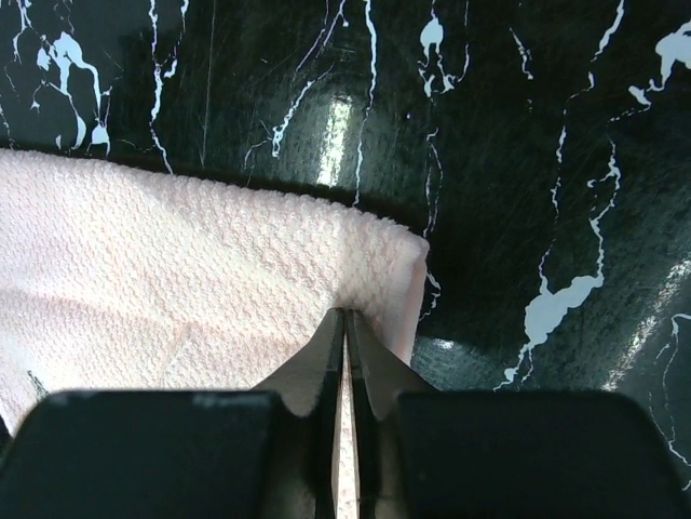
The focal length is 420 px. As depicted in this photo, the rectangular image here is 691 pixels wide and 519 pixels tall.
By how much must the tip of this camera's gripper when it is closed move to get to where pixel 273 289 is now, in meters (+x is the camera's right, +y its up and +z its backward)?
(-0.026, 0.010, -0.003)

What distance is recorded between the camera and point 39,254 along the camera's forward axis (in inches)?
7.62

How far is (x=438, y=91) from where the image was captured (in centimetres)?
11.5

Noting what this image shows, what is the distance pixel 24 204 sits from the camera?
0.185 metres

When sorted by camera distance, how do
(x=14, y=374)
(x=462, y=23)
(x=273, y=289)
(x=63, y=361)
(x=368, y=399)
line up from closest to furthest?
(x=368, y=399) → (x=462, y=23) → (x=273, y=289) → (x=63, y=361) → (x=14, y=374)

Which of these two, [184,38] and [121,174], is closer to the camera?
[184,38]

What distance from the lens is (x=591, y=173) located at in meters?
0.109

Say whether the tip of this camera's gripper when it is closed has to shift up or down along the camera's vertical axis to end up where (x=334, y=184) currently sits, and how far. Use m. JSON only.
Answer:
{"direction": "up", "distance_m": 0.045}

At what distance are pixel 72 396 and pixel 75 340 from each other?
0.689 ft

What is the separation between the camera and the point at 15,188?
18.3 cm

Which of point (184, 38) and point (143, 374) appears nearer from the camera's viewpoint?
point (184, 38)

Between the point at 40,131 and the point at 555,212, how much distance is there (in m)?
0.199

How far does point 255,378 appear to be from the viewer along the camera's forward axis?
0.171 m

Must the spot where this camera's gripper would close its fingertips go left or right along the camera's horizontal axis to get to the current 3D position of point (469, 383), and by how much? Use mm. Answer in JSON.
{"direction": "right", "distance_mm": 43}

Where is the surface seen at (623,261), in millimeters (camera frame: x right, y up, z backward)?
(75, 1, -114)

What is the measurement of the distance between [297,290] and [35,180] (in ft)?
0.413

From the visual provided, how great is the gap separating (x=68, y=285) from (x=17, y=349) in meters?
0.077

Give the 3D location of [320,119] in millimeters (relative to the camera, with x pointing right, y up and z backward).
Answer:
(-9, 44, -130)

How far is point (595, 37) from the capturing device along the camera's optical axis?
0.323 feet

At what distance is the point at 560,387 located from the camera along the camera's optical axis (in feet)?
0.441

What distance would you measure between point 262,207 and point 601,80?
0.333 feet

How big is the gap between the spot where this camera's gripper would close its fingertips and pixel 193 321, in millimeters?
67

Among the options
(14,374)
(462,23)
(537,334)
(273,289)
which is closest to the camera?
(462,23)

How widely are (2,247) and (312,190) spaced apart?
169 mm

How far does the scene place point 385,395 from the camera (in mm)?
77

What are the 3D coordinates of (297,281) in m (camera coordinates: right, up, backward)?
(-0.018, -0.006, -0.147)
